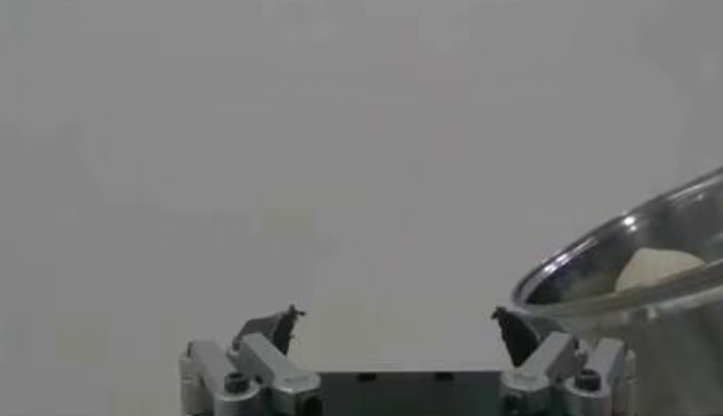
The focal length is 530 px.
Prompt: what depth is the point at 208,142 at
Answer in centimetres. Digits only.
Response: 61.5

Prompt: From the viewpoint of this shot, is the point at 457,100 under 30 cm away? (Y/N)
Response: N

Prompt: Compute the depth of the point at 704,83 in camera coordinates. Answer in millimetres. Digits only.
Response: 752

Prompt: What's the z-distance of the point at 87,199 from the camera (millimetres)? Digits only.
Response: 589

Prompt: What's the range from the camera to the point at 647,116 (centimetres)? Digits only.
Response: 73.0

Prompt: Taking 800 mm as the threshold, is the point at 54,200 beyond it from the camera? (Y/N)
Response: N

